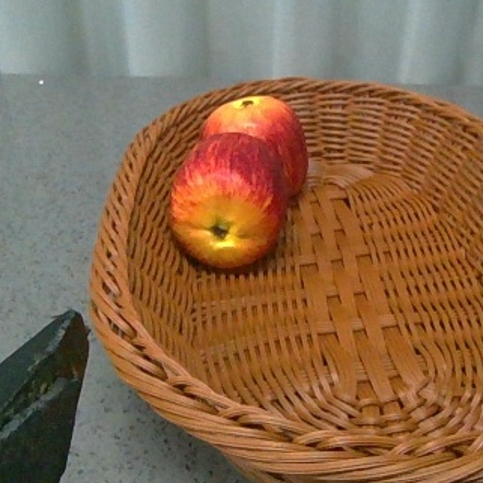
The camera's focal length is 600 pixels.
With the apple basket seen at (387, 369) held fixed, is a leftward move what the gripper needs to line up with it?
No.
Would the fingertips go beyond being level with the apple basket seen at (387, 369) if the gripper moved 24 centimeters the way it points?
Yes.
